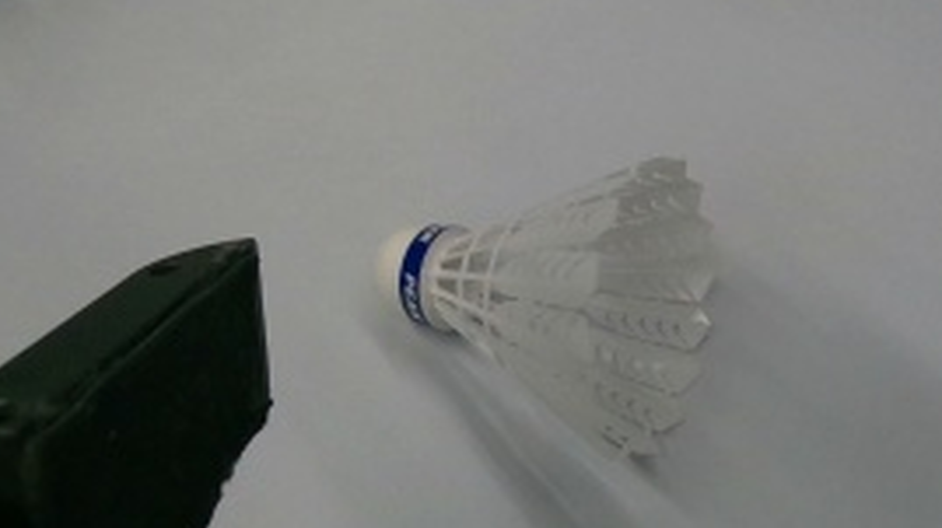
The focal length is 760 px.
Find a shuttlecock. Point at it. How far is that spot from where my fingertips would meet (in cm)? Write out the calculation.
Where the fingertips would meet: at (619, 250), depth ≈ 11.2 cm
Shuttlecock: at (562, 295), depth ≈ 15.3 cm
Forward = object depth - fingertip depth = 15.3 - 11.2 = 4.1 cm
Right of the fingertips ≈ -0.8 cm
Down from the fingertips ≈ 1.1 cm
Distance = √(forward² + right² + down²) = √(4.1² + (-0.8)² + 1.1²) = 4.3 cm
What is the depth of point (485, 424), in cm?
17.8
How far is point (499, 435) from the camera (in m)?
0.18
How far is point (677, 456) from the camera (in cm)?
16.9
